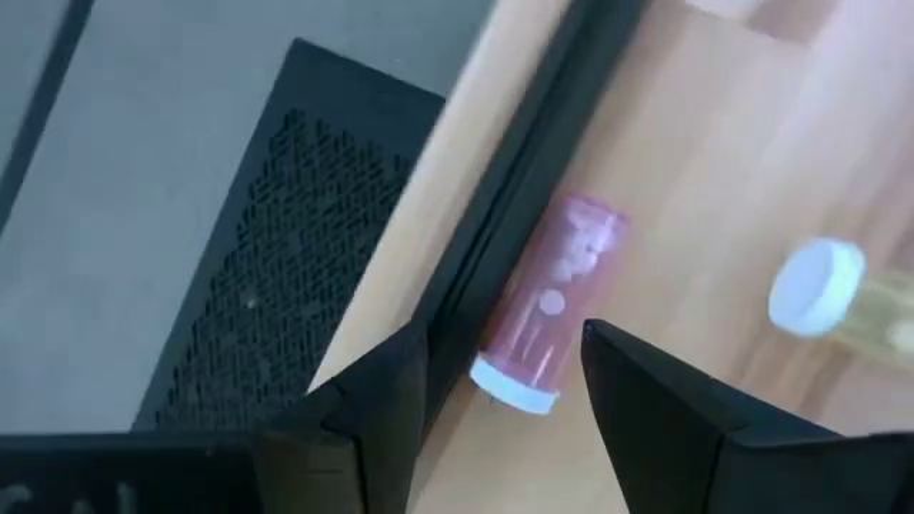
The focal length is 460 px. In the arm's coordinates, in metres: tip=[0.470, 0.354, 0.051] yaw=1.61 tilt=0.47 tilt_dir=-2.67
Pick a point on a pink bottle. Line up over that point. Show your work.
Pink bottle: at (524, 356)
Spot straight below the gripper: (521, 328)
Gap right in the image ≈ 0.001 m
Gap up in the image ≈ -0.010 m
Image right, in the arm's axes = (cos(yaw), sin(yaw)) = (cos(1.61), sin(1.61)) = (-0.039, 0.999)
Image up, in the arm's axes = (-sin(yaw), cos(yaw)) = (-0.999, -0.039)
Move = gap right * image right + gap up * image up = 0.001 * (-0.039, 0.999) + (-0.010) * (-0.999, -0.039) = (0.010, 0.001) m
Target = tip + move = (0.470, 0.354) + (0.010, 0.001) = (0.480, 0.355) m
Length of the move = sqrt(0.010^2 + 0.001^2) = 0.010 m
Already lined up (within 0.02 m)? 0.010 < 0.02, so yes
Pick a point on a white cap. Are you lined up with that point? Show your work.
White cap: at (820, 276)
Spot straight below the gripper: (521, 328)
Gap right in the image ≈ 0.079 m
Gap up in the image ≈ 0.015 m
Image right, in the arm's axes = (cos(yaw), sin(yaw)) = (cos(1.61), sin(1.61)) = (-0.039, 0.999)
Image up, in the arm's axes = (-sin(yaw), cos(yaw)) = (-0.999, -0.039)
Move = gap right * image right + gap up * image up = 0.079 * (-0.039, 0.999) + 0.015 * (-0.999, -0.039) = (-0.018, 0.078) m
Target = tip + move = (0.470, 0.354) + (-0.018, 0.078) = (0.452, 0.432) m
Length of the move = sqrt((-0.018)^2 + 0.078^2) = 0.080 m
Lined up (within 0.02 m)? 0.080 >= 0.02, so no
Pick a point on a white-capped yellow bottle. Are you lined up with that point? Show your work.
White-capped yellow bottle: at (839, 301)
Spot straight below the gripper: (521, 328)
Gap right in the image ≈ 0.082 m
Gap up in the image ≈ 0.009 m
Image right, in the arm's axes = (cos(yaw), sin(yaw)) = (cos(1.61), sin(1.61)) = (-0.039, 0.999)
Image up, in the arm's axes = (-sin(yaw), cos(yaw)) = (-0.999, -0.039)
Move = gap right * image right + gap up * image up = 0.082 * (-0.039, 0.999) + 0.009 * (-0.999, -0.039) = (-0.012, 0.082) m
Target = tip + move = (0.470, 0.354) + (-0.012, 0.082) = (0.458, 0.436) m
Length of the move = sqrt((-0.012)^2 + 0.082^2) = 0.083 m
Lined up (within 0.02 m)? 0.083 >= 0.02, so no
